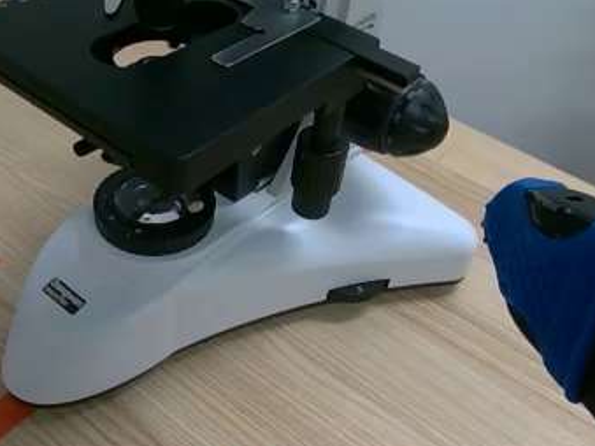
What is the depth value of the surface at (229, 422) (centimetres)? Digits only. 37.8
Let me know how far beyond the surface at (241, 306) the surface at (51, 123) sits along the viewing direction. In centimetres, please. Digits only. 14.9
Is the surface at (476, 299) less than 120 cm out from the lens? Yes
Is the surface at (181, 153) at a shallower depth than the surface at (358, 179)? Yes
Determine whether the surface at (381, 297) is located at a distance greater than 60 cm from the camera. No
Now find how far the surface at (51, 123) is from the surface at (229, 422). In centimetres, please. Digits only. 29.9
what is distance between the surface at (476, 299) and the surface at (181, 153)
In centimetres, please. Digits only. 29.4
